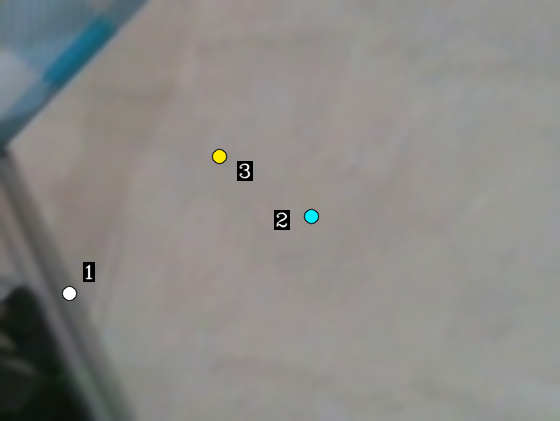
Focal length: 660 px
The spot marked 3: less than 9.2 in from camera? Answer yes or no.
No
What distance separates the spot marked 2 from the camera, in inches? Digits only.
17.6
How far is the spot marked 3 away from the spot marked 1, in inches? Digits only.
6.5
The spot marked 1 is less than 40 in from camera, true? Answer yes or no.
Yes
